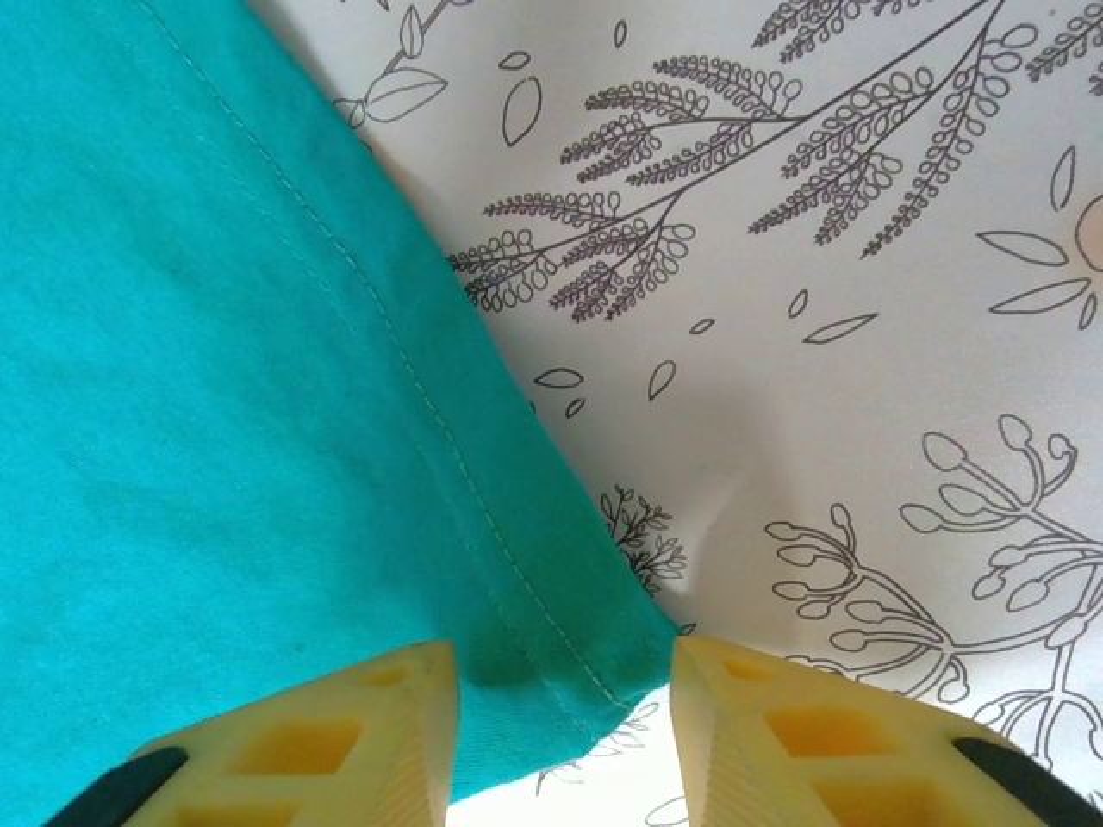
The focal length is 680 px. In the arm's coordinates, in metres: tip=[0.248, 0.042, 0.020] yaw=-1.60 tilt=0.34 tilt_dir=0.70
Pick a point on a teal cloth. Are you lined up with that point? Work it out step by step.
Teal cloth: pixel (281, 469)
Going straight down, the gripper lands at: (575, 643)
Gap right in the picture ~ -0.048 m
Gap up in the picture ~ 0.025 m
Picture right, in the arm's axes = (cos(yaw), sin(yaw)) = (cos(-1.60), sin(-1.60)) = (-0.029, -1.000)
Picture up, in the arm's axes = (-sin(yaw), cos(yaw)) = (1.000, -0.029)
Move = gap right * picture right + gap up * picture up = -0.048 * (-0.029, -1.000) + 0.025 * (1.000, -0.029) = (0.026, 0.047) m
Goal = tip + move = (0.248, 0.042) + (0.026, 0.047) = (0.274, 0.089) m
Distance to move = sqrt(0.026**2 + 0.047**2) = 0.054 m
Lined up (within 0.02 m)? 0.054 >= 0.02, so no
